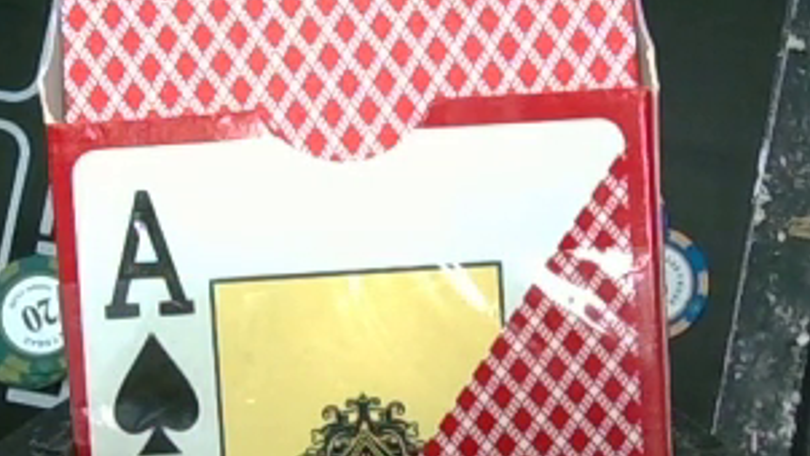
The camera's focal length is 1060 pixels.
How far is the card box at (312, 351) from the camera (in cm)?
11.2
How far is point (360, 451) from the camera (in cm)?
11.0
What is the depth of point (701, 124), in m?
0.379
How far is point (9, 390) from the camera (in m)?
0.364
